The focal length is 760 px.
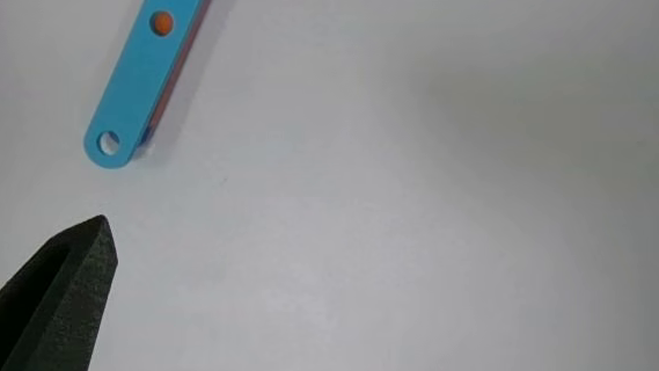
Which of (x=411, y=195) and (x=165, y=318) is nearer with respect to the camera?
(x=411, y=195)

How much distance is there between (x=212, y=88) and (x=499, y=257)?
0.13m

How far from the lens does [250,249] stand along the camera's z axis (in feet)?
1.00

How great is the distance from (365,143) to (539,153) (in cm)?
6.6

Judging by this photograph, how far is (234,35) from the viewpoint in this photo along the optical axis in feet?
0.99

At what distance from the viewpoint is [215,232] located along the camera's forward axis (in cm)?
30.9

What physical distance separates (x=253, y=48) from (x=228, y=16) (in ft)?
0.05

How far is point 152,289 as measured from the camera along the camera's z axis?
0.32m

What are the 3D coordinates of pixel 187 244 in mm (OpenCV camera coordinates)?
(-58, 25, 311)

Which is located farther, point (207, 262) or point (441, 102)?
point (207, 262)

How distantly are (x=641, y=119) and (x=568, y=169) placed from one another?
0.03 m

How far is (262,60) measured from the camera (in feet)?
0.99

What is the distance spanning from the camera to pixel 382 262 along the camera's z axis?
0.30 metres

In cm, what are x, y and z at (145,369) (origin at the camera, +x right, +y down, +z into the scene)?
(-7.9, 7.9, 31.8)

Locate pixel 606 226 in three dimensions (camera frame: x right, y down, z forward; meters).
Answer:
(0.104, 0.016, 0.282)

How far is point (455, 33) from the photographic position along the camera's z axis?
0.29 meters

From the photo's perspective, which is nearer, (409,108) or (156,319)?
(409,108)

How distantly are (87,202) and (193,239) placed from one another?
4.8 cm

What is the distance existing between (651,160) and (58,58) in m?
0.23

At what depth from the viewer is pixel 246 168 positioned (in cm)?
30.5

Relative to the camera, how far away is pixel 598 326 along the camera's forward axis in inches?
11.18
